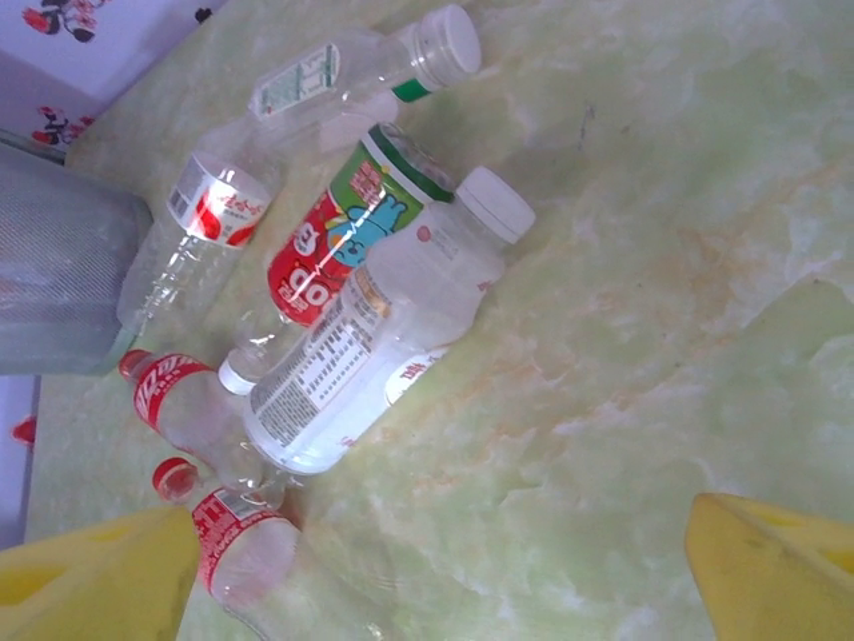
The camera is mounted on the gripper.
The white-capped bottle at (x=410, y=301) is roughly 0.062 m across.
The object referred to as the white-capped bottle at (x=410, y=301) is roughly 0.198 m long.
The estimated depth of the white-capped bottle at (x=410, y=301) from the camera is 0.252 m.
